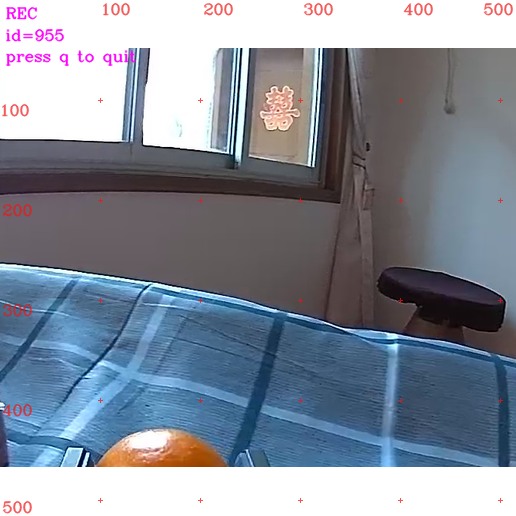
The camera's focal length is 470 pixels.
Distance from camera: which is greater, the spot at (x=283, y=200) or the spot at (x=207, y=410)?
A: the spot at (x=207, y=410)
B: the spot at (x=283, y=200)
B
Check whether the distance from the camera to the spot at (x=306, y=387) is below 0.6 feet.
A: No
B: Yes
A
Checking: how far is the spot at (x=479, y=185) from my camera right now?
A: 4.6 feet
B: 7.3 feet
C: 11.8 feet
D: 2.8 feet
B
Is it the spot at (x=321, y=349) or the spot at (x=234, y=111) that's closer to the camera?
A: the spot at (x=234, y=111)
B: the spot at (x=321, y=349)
B
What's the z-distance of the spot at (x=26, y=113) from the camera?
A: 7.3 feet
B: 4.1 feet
B
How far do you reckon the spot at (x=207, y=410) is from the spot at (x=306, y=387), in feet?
0.3 feet.
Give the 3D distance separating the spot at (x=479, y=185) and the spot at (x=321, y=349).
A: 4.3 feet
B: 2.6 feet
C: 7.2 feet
C
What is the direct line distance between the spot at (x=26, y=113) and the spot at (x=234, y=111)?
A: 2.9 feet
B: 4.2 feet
A
